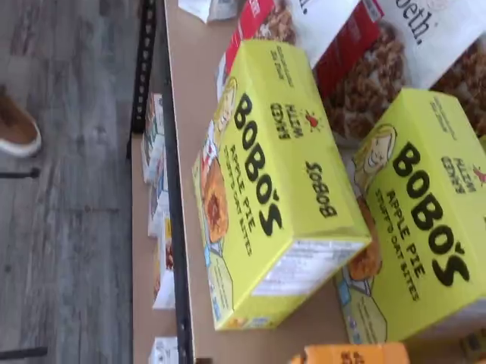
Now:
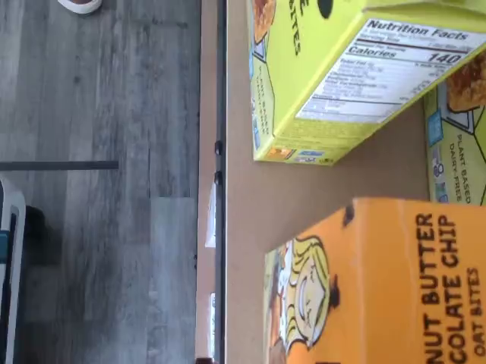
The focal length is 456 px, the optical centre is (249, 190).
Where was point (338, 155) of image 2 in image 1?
[279, 319]
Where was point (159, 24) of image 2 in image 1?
[92, 211]
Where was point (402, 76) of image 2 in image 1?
[318, 266]
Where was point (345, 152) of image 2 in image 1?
[284, 316]
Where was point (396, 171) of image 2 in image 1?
[323, 328]
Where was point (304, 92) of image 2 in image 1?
[258, 279]
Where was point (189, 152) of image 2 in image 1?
[122, 329]
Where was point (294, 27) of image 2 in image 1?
[245, 238]
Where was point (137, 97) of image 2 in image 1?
[68, 280]
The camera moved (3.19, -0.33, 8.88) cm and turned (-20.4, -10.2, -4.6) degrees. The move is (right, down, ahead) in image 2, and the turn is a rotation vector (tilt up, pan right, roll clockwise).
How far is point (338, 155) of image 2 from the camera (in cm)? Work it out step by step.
In image 1: (279, 319)
Lens distortion: small
With the camera's turn undone = (279, 319) rotated by (20.4, 10.2, 4.6) degrees = (357, 159)
Parallax in x = 357 − 338 = 19 px
Pixels from centre = 357 − 249 = 108 px
Depth = (focal length × move right − pixels from centre × move ahead) / parallax = (456 × 3.19 − 108 × 8.88) / 19 = (1454.64 − 959.04) / 19 = 495.6 / 19 = 26.1 cm
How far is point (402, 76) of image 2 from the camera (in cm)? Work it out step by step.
In image 1: (318, 266)
Lens distortion: small
With the camera's turn undone = (318, 266) rotated by (20.4, 10.2, 4.6) degrees = (405, 110)
Parallax in y = 110 − 76 = 34 px
Pixels from centre = 110 − 190 = -80 px
Depth = (focal length × move down − pixels from centre × move ahead) / parallax = (456 × (-0.33) − (-80) × 8.88) / 34 = (-150.48 − (-710.4)) / 34 = 559.92 / 34 = 16.5 cm
